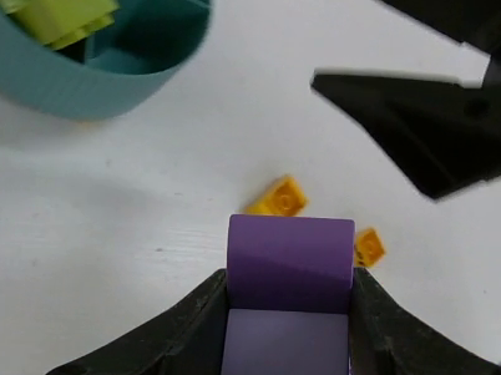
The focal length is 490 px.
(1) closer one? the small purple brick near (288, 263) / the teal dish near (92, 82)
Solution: the small purple brick
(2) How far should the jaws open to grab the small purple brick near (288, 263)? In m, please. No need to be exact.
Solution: 0.03 meters
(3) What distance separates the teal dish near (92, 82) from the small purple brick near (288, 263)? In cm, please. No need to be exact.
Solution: 21 centimeters
